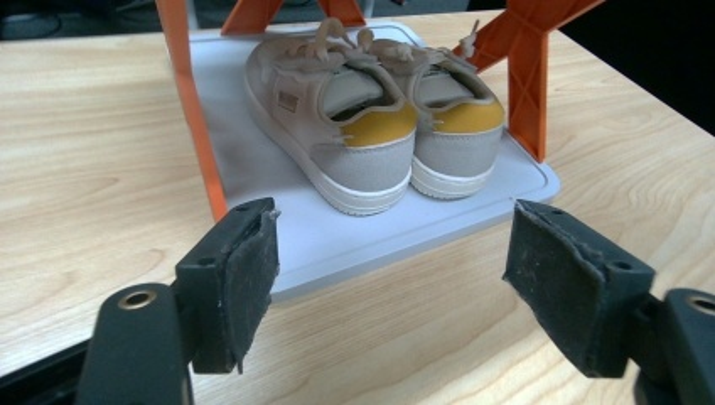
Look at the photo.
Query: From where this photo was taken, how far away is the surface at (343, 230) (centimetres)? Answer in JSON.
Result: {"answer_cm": 22.1}
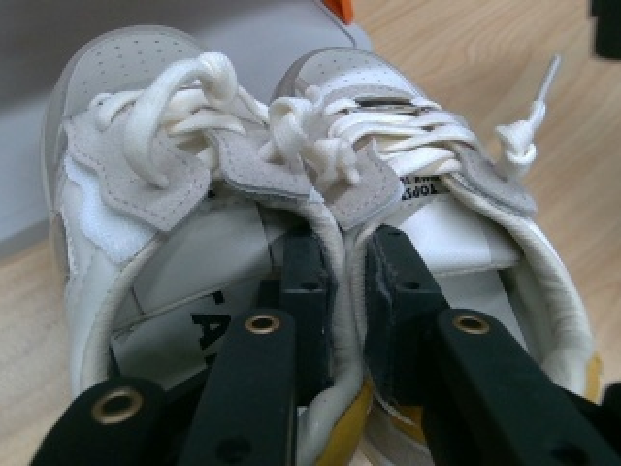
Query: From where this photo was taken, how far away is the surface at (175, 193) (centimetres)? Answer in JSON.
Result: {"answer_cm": 8.4}
